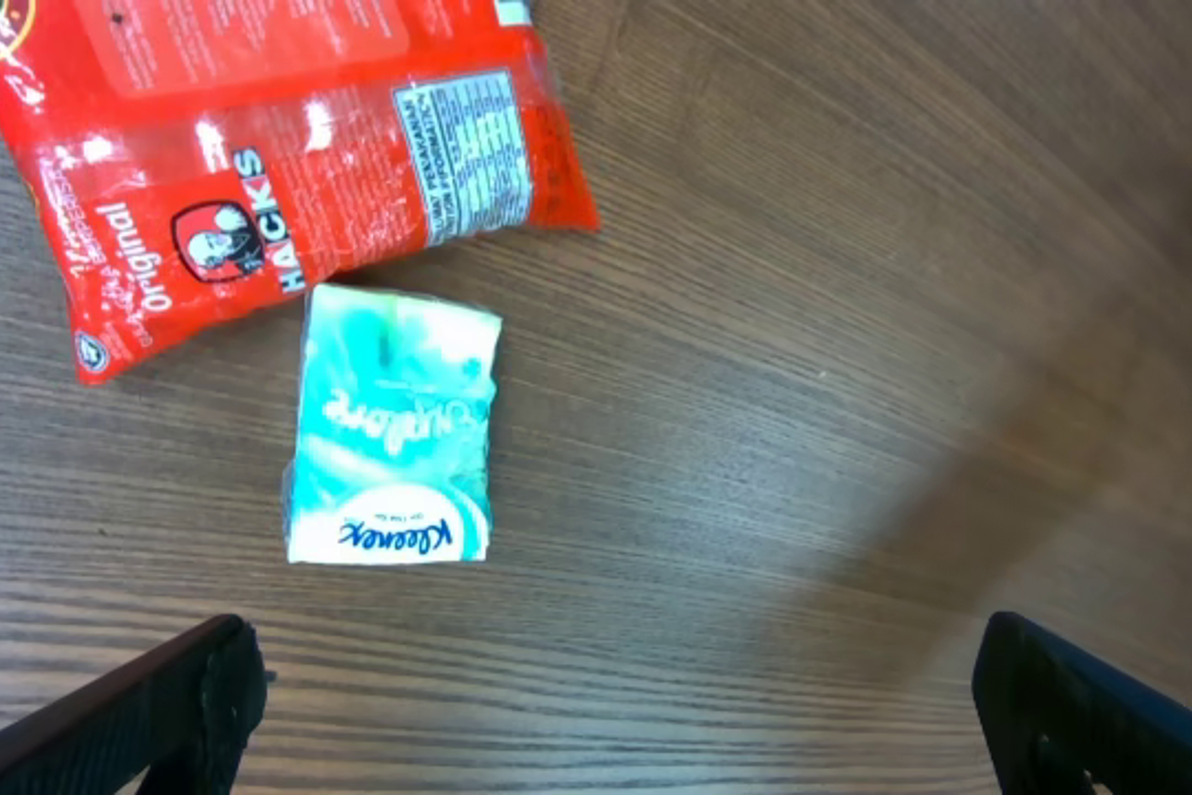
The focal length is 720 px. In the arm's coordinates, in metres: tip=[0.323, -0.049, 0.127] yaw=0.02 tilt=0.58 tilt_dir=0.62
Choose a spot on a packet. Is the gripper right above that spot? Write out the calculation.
Packet: at (385, 482)
Where the gripper would land: (420, 472)
Gap right in the image ~ -0.009 m
Gap up in the image ~ -0.002 m
Image right, in the arm's axes = (cos(yaw), sin(yaw)) = (cos(0.02), sin(0.02)) = (1.000, 0.020)
Image up, in the arm's axes = (-sin(yaw), cos(yaw)) = (-0.020, 1.000)
Move = gap right * image right + gap up * image up = -0.009 * (1.000, 0.020) + (-0.002) * (-0.020, 1.000) = (-0.009, -0.002) m
Target = tip + move = (0.323, -0.049) + (-0.009, -0.002) = (0.314, -0.051) m
Distance to move = sqrt((-0.009)**2 + (-0.002)**2) = 0.009 m
Lined up (within 0.02 m)? 0.009 < 0.02, so yes
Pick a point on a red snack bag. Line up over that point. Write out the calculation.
Red snack bag: at (261, 142)
Where the gripper would land: (420, 472)
Gap right in the image ~ -0.034 m
Gap up in the image ~ 0.081 m
Image right, in the arm's axes = (cos(yaw), sin(yaw)) = (cos(0.02), sin(0.02)) = (1.000, 0.020)
Image up, in the arm's axes = (-sin(yaw), cos(yaw)) = (-0.020, 1.000)
Move = gap right * image right + gap up * image up = -0.034 * (1.000, 0.020) + 0.081 * (-0.020, 1.000) = (-0.036, 0.080) m
Target = tip + move = (0.323, -0.049) + (-0.036, 0.080) = (0.287, 0.031) m
Distance to move = sqrt((-0.036)**2 + 0.080**2) = 0.088 m
Lined up before the move (within 0.02 m)? 0.088 >= 0.02, so no
